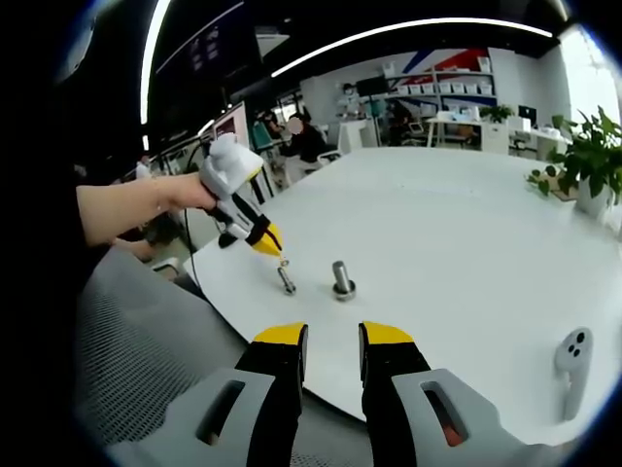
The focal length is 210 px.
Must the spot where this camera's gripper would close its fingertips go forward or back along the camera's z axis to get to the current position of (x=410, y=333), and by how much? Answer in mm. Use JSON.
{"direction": "forward", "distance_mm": 107}

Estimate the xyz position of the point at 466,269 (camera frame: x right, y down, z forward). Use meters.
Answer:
(0.243, 0.064, 0.289)

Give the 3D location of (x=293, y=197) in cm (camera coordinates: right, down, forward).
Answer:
(-12.3, -12.8, 76.0)

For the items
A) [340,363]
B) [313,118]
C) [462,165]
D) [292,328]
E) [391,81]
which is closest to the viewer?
[292,328]

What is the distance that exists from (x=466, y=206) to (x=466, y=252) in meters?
0.188

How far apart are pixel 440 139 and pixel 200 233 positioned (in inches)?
199.05

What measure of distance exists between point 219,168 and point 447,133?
17.030 feet

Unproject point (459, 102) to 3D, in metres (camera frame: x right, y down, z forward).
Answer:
(3.299, -3.198, 3.506)

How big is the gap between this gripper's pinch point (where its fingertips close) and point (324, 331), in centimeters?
17.1

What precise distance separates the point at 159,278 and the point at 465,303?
528mm

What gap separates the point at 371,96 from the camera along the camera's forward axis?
3714 millimetres

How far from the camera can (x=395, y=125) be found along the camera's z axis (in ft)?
14.247

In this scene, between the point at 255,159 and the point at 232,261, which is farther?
the point at 232,261

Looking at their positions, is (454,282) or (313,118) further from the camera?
(313,118)

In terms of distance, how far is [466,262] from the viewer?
0.302m

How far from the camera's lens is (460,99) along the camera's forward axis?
3448mm

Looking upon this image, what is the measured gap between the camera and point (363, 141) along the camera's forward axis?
4.017m

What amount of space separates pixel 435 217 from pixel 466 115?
10.360 ft

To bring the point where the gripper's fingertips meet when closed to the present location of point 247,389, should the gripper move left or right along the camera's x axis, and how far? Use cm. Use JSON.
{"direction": "left", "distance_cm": 3.7}

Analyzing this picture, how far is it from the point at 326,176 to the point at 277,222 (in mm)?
386

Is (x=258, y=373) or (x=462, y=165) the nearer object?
(x=258, y=373)

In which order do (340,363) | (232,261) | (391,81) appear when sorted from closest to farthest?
1. (340,363)
2. (232,261)
3. (391,81)

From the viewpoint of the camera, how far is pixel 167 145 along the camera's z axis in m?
3.919

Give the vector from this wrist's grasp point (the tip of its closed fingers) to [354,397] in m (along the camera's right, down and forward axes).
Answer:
(0.022, 0.137, 0.052)

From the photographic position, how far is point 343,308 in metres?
0.301

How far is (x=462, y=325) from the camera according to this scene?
213 millimetres

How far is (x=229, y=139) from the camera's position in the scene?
227 mm
